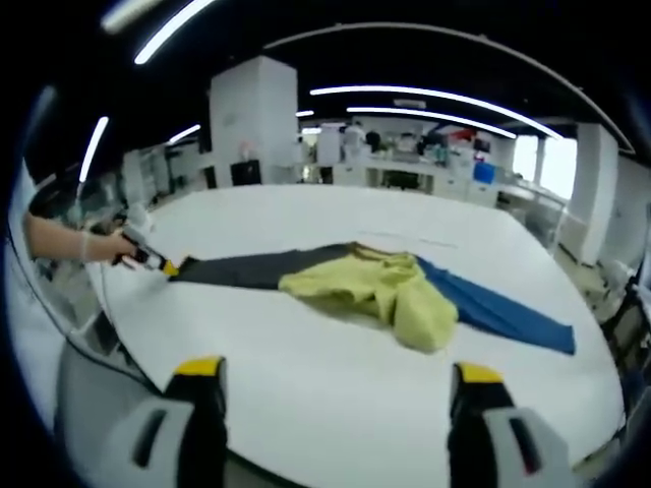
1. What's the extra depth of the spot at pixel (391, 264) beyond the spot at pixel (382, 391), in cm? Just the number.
15.4
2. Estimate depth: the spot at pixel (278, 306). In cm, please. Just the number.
34.7
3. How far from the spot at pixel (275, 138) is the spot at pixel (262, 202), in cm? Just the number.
215.4
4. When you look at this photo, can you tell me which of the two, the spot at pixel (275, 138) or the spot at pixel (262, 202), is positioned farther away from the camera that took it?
spot at pixel (275, 138)
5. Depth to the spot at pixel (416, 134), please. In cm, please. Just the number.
504.0
